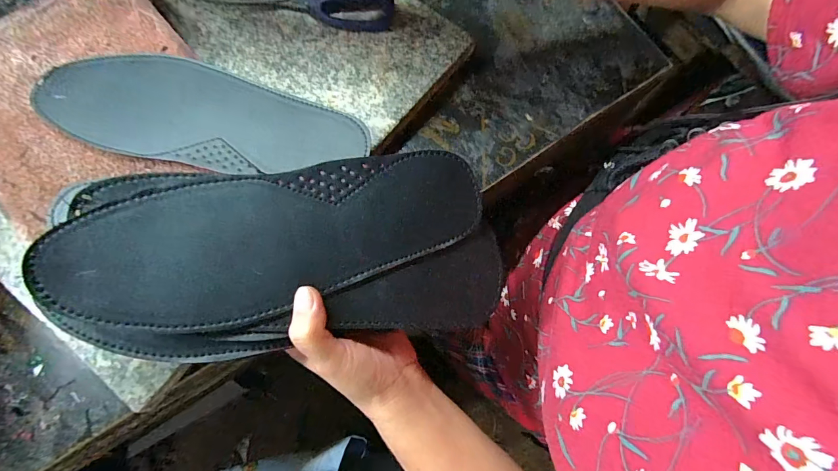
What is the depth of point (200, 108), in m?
0.292
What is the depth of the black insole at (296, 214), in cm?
23.9
